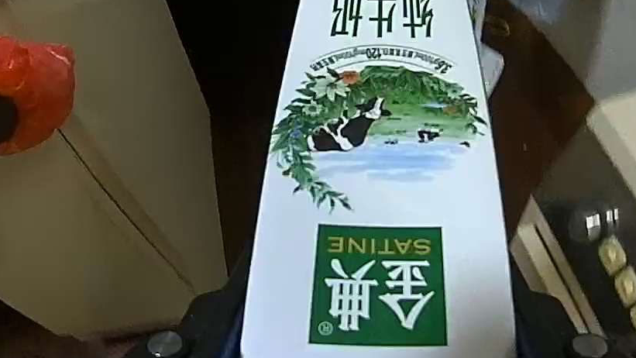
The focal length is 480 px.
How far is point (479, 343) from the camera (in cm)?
8.0
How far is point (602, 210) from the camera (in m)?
0.39
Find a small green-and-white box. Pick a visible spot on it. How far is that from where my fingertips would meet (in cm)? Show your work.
Where the fingertips would meet: at (376, 258), depth ≈ 12.9 cm
Small green-and-white box: at (379, 275), depth ≈ 8.7 cm
Ahead = object depth - fingertip depth = 8.7 - 12.9 = -4.2 cm
Right of the fingertips ≈ 0.0 cm
Down from the fingertips ≈ -0.8 cm
Straight-line distance = √(ahead² + right² + down²) = √((-4.2)² + 0.0² + (-0.8)²) = 4.3 cm
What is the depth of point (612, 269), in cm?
37.6
